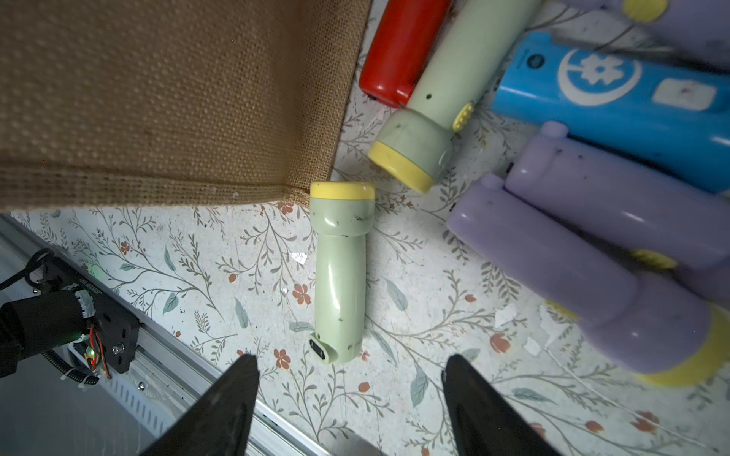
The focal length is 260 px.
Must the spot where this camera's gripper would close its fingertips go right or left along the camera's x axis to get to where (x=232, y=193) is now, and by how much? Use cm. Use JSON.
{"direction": "left", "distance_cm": 6.6}

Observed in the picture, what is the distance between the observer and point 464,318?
7.06 inches

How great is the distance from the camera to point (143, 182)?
0.325 ft

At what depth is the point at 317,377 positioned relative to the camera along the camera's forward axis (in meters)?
0.225

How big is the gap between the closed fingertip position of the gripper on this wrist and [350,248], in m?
0.084

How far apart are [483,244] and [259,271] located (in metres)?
0.190

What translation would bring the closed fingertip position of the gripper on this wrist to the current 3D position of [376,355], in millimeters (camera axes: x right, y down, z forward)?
(17, 48, 109)

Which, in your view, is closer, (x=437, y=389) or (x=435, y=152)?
(x=435, y=152)

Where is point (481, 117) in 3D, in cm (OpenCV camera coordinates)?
(8.4, -6.5, 16.8)

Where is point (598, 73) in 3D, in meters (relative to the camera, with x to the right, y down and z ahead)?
(0.118, -0.067, 0.122)

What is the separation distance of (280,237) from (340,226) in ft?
0.290

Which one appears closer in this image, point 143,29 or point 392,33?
point 143,29

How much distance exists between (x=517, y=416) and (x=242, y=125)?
6.01 inches

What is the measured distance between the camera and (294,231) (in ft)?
0.736

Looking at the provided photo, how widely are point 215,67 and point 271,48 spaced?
0.035 metres

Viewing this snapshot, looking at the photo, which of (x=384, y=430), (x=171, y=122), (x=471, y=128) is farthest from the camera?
(x=384, y=430)

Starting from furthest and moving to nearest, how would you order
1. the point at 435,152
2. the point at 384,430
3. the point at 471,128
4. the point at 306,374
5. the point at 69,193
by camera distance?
the point at 306,374 > the point at 384,430 > the point at 471,128 > the point at 435,152 > the point at 69,193

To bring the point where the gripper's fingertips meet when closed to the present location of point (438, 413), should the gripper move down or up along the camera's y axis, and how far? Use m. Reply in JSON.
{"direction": "down", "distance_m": 0.081}

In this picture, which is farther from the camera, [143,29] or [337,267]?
[337,267]

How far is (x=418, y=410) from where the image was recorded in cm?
19.5

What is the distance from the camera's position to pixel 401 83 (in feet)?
0.520

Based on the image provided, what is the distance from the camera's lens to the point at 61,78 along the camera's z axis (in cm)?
7.3

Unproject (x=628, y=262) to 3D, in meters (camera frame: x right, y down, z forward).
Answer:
(0.142, 0.019, 0.132)

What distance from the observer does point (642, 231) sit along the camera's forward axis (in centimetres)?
11.8

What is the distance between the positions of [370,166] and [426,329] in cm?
12.2

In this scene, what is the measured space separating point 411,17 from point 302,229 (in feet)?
0.522

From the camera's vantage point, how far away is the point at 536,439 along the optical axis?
6.2cm
